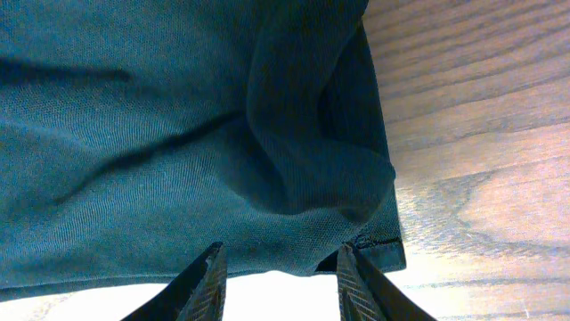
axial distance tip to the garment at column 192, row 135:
4.4 centimetres
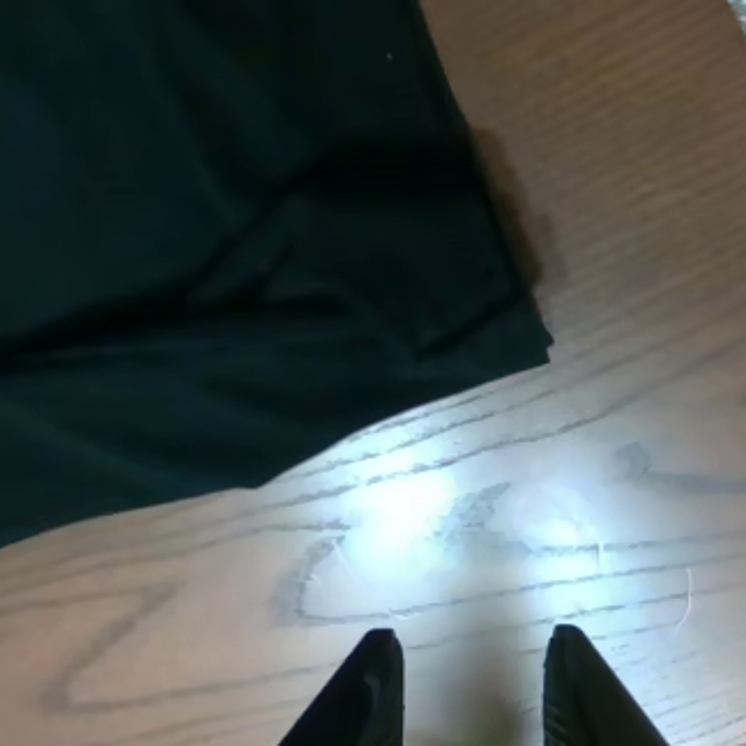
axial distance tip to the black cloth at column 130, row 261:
20.1 centimetres
